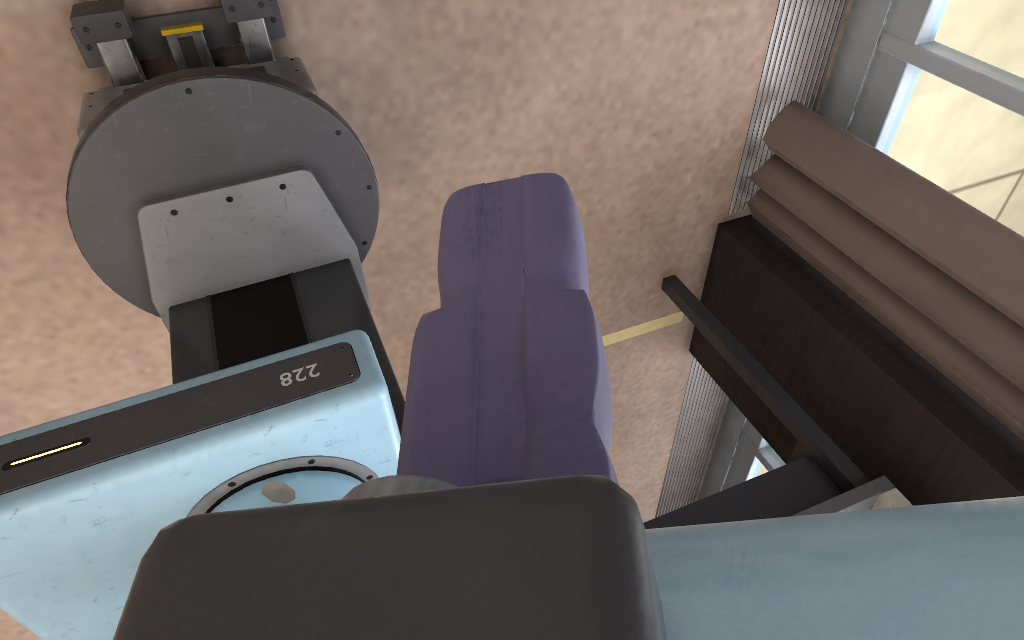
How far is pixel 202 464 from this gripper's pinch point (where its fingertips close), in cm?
45.4

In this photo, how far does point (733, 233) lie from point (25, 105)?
1545 mm

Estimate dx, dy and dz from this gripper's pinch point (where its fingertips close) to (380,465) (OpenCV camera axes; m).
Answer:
(-0.114, 0.143, 0.454)

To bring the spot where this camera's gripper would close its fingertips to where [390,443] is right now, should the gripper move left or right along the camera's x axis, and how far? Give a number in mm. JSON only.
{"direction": "left", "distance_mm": 103}

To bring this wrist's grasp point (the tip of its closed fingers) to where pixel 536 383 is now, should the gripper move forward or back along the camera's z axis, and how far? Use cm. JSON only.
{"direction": "back", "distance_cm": 3.4}

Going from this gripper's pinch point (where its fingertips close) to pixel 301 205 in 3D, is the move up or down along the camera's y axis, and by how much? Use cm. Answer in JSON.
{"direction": "up", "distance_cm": 15.6}

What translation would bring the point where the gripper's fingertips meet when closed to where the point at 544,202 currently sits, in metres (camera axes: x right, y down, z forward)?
(0.004, 0.000, -0.013)

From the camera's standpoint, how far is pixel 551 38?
1.294 meters

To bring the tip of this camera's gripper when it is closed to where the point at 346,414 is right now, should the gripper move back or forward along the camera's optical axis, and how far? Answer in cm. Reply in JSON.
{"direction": "forward", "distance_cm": 39.8}

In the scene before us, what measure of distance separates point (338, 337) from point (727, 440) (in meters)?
2.282

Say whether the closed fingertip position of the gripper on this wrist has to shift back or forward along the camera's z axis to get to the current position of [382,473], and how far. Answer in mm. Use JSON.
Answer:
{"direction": "forward", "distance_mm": 462}

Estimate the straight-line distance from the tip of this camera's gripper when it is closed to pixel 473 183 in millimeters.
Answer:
1350

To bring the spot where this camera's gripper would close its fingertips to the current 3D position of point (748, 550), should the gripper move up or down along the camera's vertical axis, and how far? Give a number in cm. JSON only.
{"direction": "down", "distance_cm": 3.7}

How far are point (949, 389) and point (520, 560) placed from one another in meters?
1.624

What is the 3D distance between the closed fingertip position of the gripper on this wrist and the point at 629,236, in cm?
164.9

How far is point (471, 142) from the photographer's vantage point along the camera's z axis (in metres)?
1.371

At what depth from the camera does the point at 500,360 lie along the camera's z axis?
0.088 metres

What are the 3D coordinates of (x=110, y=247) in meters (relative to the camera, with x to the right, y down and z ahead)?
(-0.579, -0.105, 0.963)

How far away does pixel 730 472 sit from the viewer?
263.0cm

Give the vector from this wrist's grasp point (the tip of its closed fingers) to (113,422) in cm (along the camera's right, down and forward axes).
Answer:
(-29.8, 9.5, 38.0)
